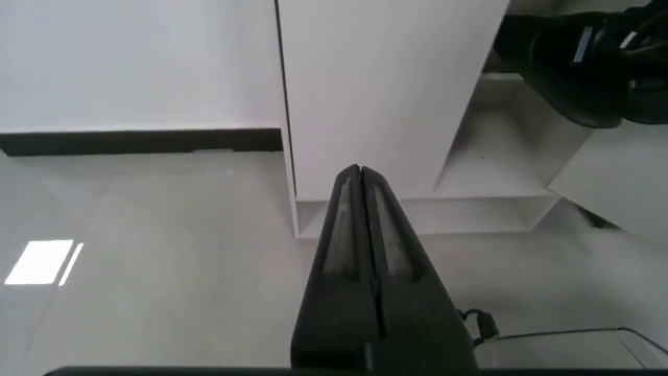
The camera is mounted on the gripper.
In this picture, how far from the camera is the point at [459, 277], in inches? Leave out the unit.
20.5
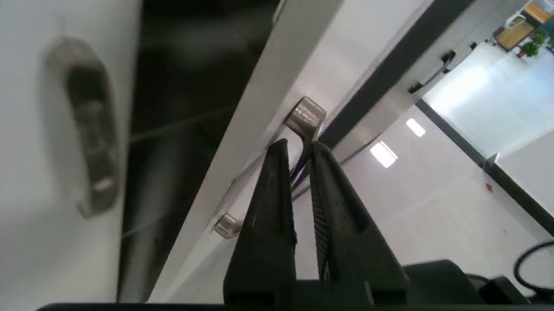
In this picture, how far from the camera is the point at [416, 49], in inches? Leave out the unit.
15.7
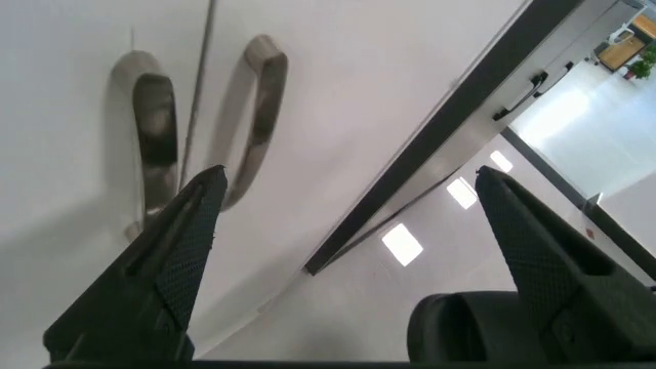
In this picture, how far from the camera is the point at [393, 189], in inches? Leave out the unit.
24.8
